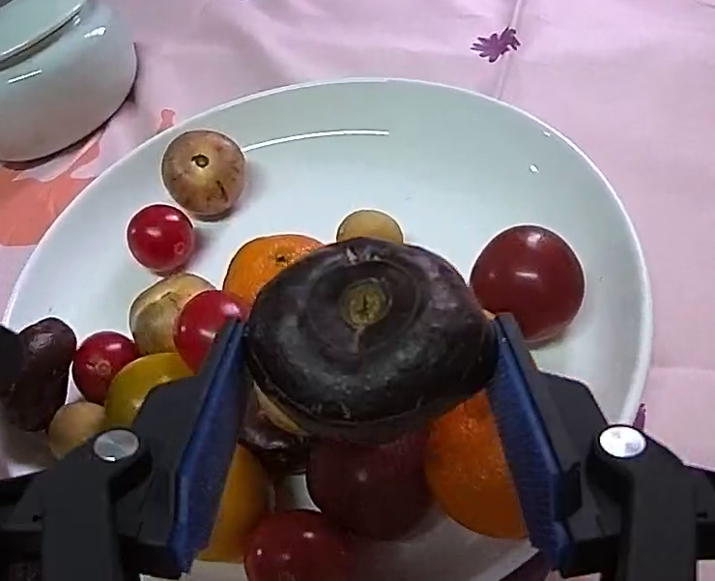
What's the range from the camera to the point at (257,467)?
17.0 centimeters

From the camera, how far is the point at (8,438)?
18.9 centimeters

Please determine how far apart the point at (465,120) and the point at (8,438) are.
23.7 centimeters

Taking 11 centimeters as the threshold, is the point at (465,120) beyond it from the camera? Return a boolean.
true

